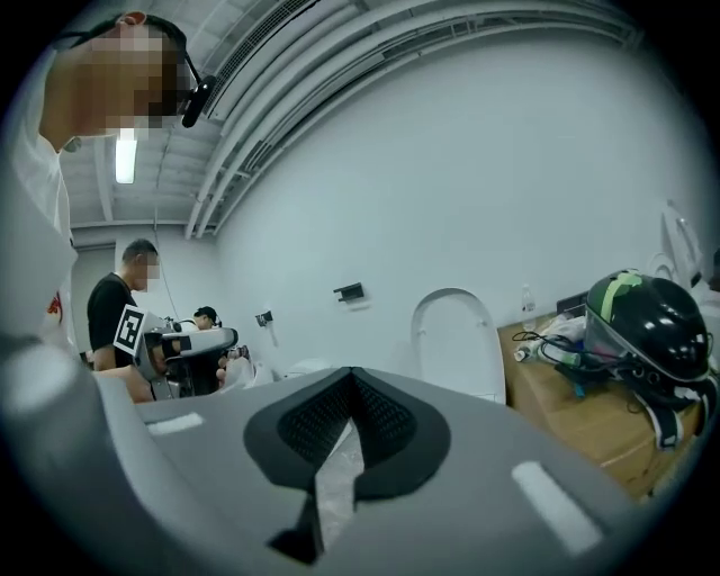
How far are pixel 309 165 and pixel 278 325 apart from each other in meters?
1.49

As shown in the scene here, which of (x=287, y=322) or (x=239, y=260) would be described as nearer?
(x=287, y=322)

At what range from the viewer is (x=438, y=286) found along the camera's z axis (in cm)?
87.0

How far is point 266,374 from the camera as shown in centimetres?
158.5

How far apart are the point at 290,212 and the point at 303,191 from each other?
7.94 inches

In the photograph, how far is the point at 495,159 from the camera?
60.5 centimetres

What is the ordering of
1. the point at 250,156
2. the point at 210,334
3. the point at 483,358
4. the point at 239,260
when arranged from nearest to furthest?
1. the point at 210,334
2. the point at 483,358
3. the point at 250,156
4. the point at 239,260

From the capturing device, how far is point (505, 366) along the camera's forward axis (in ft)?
1.73

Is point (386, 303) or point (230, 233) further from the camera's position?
point (230, 233)

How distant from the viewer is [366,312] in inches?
43.67

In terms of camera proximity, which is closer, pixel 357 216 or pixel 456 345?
pixel 456 345

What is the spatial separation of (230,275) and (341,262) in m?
1.90

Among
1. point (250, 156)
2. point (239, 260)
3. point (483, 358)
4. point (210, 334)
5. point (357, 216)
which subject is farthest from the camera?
point (239, 260)

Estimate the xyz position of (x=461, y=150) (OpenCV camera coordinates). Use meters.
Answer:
(0.540, -0.723, 0.677)

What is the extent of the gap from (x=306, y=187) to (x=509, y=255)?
140.1cm

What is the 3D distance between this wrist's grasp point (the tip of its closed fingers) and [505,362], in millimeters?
782

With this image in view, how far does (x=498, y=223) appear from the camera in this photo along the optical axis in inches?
26.32

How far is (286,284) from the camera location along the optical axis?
1.44 meters

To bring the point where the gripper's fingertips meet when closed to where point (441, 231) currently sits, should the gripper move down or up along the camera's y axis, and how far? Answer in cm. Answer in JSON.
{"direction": "up", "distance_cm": 34.2}

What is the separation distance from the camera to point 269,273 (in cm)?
154.9

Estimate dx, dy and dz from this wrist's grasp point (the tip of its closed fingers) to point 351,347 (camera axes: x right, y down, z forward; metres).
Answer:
(-0.054, 0.393, 1.099)

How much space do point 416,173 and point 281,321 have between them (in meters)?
1.63

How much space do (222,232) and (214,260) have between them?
48.1 cm

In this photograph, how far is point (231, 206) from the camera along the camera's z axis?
167.1 centimetres

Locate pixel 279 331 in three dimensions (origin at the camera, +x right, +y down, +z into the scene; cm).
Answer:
(-82.0, 45.9, 161.1)

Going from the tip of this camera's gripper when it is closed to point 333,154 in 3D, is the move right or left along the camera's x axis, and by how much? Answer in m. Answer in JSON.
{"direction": "left", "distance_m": 0.182}

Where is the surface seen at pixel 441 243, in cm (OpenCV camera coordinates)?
(42.8, -22.5, 82.7)
